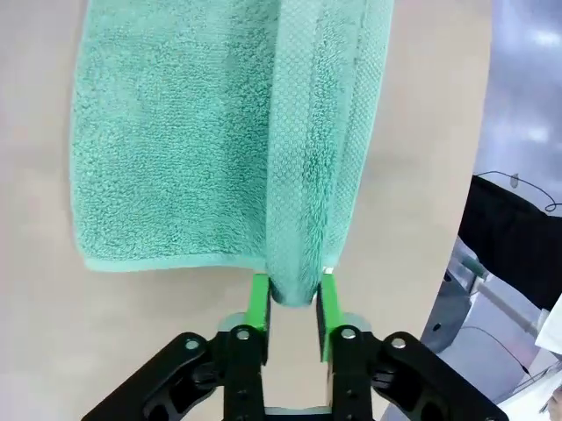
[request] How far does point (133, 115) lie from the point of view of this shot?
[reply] Maybe 14.2 cm.
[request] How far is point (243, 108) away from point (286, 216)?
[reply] My estimate is 6.2 cm.
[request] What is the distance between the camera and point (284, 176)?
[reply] Its depth is about 12.9 cm.
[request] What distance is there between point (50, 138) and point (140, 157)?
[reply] 6.1 cm or so.
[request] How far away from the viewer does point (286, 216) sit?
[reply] 13.3 cm or so.
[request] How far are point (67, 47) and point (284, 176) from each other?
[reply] It's about 14.1 cm.
